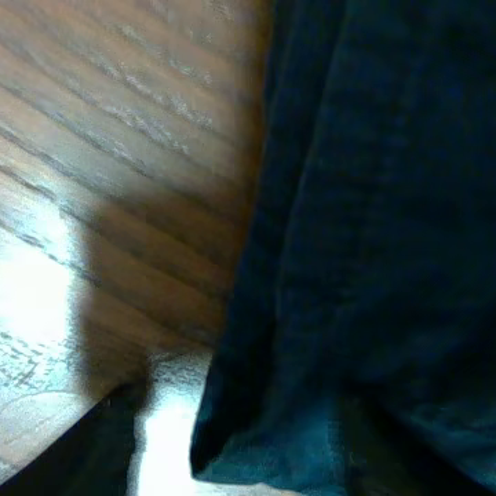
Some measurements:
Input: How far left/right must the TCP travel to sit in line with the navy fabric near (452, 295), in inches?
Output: Right by 1.9 inches.
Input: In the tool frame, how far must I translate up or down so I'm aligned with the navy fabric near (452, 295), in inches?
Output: Up by 0.8 inches.
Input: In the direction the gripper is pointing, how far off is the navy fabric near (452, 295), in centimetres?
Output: 1.2 centimetres.
